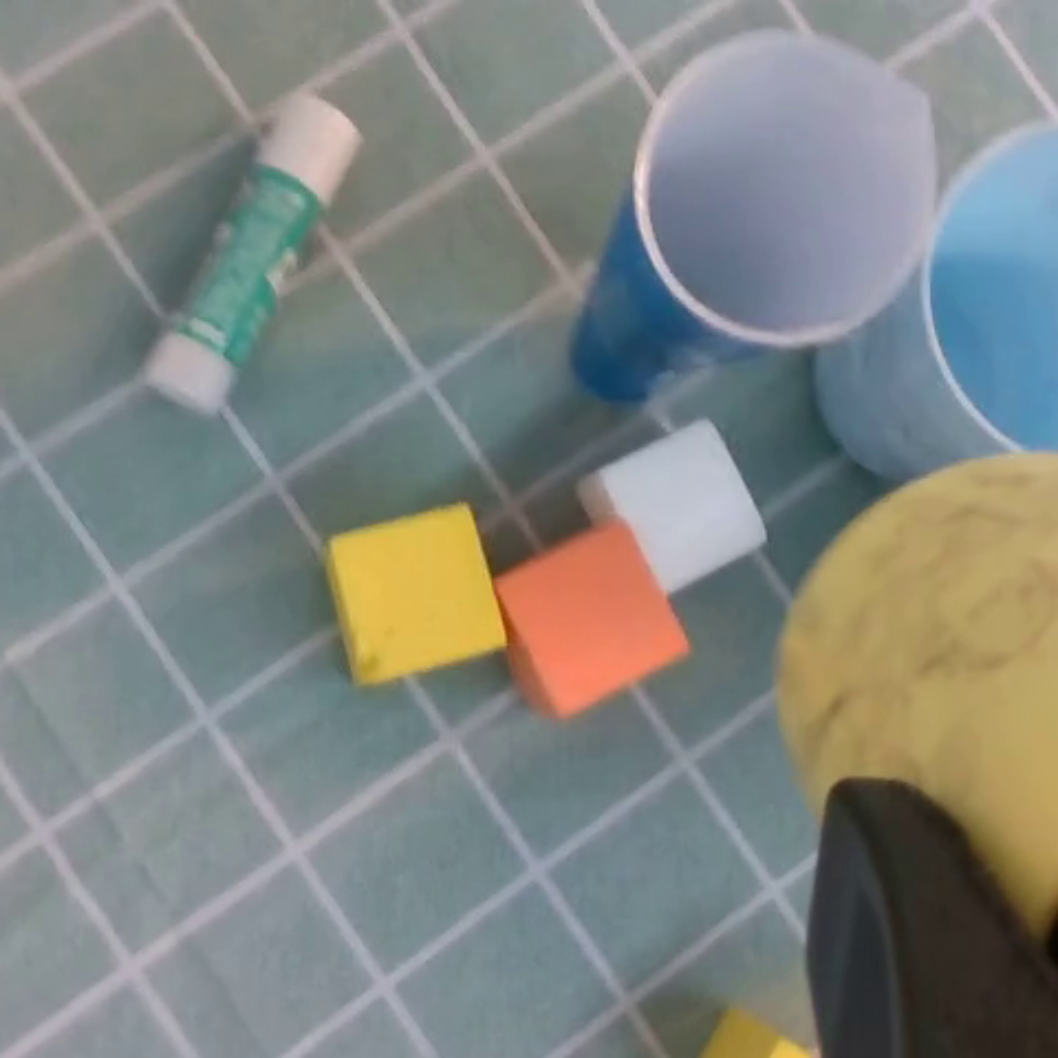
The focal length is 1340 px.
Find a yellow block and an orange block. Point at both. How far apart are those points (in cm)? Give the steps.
Yellow block: pixel (411, 578), depth ≈ 31.5 cm
Orange block: pixel (591, 622), depth ≈ 31.7 cm
Offset across the image ≈ 4.4 cm
Depth offset = 31.7 - 31.5 = 0.2 cm
Distance = sqrt(offset across the image^2 + depth offset^2) = sqrt(4.4^2 + 0.2^2) = 4.4 cm
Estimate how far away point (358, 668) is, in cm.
31.5
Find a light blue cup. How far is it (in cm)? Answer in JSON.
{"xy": [999, 353], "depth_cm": 35.9}
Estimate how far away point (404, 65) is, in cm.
37.0
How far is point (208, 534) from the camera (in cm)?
35.3
